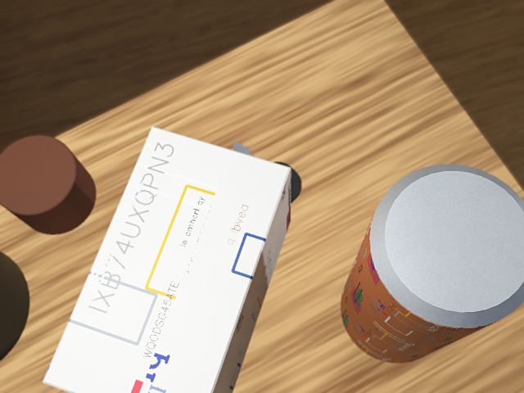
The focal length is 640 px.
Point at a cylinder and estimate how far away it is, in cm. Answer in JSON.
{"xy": [45, 185], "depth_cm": 31.5}
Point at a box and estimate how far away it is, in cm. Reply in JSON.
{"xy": [178, 273], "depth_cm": 25.5}
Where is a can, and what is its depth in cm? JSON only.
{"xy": [435, 263], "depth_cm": 19.5}
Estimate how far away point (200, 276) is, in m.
0.255
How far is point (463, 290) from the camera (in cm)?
19.2
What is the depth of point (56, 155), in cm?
32.0
